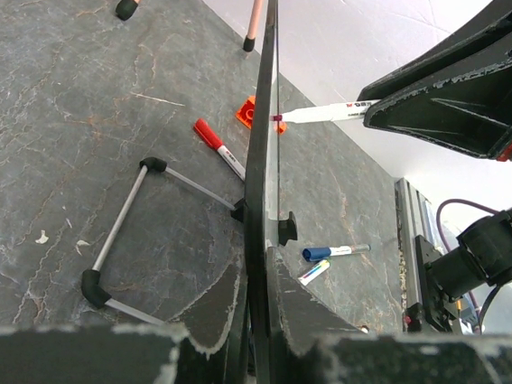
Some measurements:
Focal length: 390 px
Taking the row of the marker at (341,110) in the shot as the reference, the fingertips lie below it.
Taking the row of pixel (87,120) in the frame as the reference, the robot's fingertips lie below it.
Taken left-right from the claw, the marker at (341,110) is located 4.7 cm to the right.
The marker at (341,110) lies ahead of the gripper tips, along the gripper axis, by 10.5 cm.
